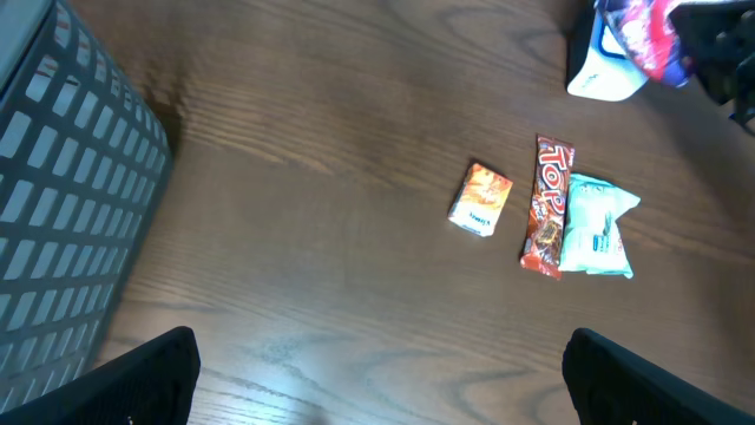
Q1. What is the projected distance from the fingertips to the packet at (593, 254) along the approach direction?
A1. Approx. 312 mm.

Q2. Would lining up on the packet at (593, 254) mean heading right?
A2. Yes.

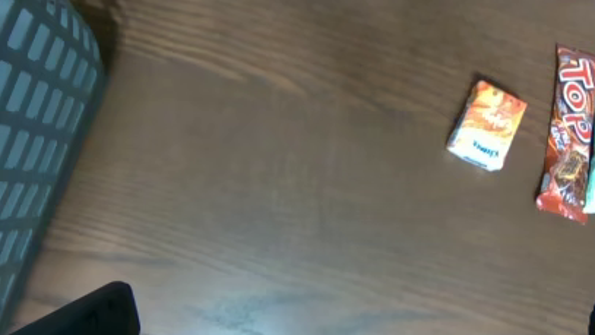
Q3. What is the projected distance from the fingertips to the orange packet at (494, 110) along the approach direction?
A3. Approx. 357 mm.

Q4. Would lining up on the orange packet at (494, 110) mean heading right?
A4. Yes.

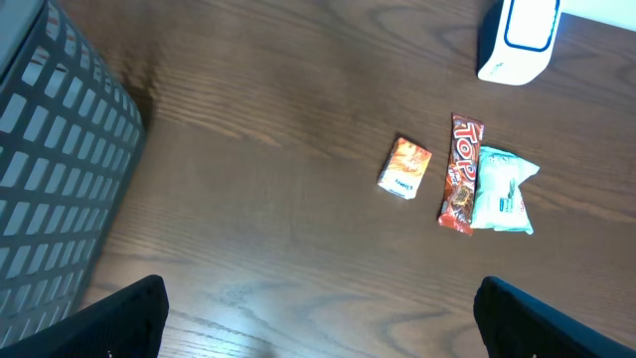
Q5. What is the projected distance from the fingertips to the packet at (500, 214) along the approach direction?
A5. Approx. 312 mm.

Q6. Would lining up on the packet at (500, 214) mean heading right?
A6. Yes.

